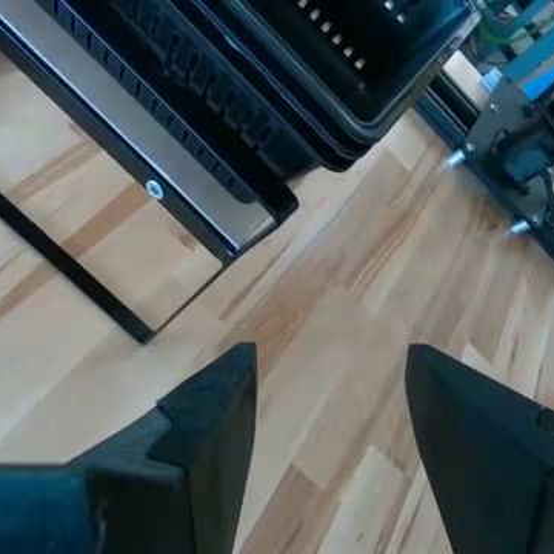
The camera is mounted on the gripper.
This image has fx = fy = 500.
Is the black baskets at (339, 63) still farther away than 8 inches along the line the tool tip is pointing? Return a boolean.
false

